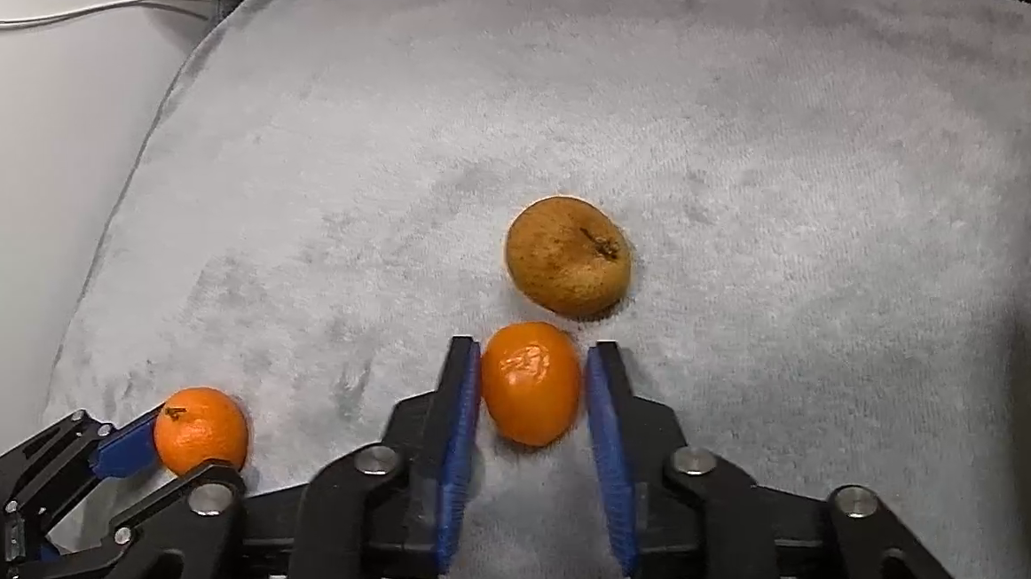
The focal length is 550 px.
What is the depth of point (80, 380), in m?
0.238
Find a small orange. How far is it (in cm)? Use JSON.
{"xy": [200, 425], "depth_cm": 15.3}
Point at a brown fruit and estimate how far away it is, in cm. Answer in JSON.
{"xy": [569, 256], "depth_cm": 11.7}
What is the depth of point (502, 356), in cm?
11.9
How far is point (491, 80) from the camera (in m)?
0.178
